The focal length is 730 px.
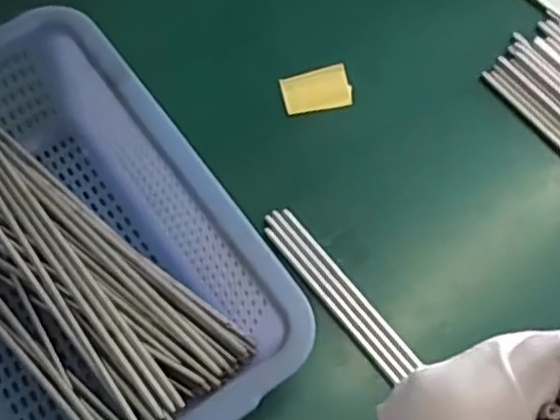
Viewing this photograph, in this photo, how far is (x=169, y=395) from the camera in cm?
44.4

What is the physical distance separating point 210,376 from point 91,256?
0.113m

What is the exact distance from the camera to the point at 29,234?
480 millimetres

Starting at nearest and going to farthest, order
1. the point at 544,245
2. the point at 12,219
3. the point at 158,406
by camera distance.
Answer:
the point at 158,406
the point at 12,219
the point at 544,245

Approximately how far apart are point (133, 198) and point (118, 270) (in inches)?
2.88

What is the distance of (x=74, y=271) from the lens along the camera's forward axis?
18.67 inches

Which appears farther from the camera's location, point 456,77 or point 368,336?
point 456,77

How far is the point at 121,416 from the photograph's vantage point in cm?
44.0

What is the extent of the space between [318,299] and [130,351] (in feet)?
0.440

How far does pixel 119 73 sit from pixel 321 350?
0.228m

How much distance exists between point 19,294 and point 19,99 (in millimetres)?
146

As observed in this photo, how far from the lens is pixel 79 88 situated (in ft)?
1.696

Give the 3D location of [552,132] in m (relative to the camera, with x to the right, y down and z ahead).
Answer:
(0.198, -0.057, 0.563)

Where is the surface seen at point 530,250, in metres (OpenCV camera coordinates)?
(0.176, 0.029, 0.542)

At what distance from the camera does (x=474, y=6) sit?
1.990 feet

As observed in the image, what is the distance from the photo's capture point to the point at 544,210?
1.797 feet

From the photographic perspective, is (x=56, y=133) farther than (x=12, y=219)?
Yes

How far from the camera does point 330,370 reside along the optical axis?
0.494 meters

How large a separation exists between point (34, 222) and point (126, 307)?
89 mm

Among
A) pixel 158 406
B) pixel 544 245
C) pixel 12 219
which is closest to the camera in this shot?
pixel 158 406

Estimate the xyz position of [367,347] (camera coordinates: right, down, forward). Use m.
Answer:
(0.058, 0.093, 0.500)

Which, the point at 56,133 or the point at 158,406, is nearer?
the point at 158,406

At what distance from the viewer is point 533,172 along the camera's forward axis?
0.560m
